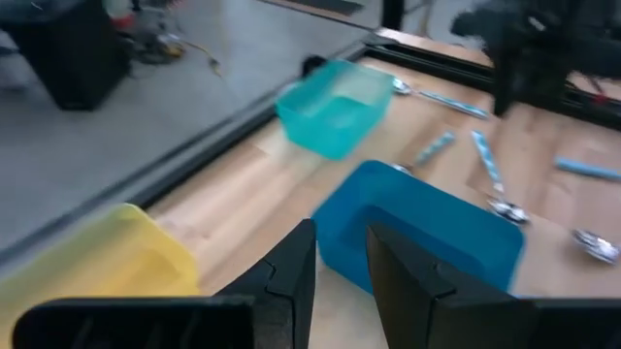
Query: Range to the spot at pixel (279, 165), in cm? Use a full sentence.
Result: Relative to the camera, the spot at pixel (279, 165) sits at a depth of 46.9 centimeters.
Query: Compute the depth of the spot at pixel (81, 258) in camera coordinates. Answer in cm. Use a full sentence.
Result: The estimated depth of the spot at pixel (81, 258) from the camera is 31.8 centimeters.
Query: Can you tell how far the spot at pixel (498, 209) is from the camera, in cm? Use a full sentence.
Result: The z-distance from the camera to the spot at pixel (498, 209) is 40.6 centimeters.
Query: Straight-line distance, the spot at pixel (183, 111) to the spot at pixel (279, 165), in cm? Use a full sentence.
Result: The vector from the spot at pixel (183, 111) to the spot at pixel (279, 165) has a length of 186.2 centimeters.
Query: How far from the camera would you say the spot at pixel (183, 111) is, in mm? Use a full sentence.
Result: Looking through the camera, the spot at pixel (183, 111) is about 2089 millimeters away.
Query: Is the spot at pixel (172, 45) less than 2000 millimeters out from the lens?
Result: nope
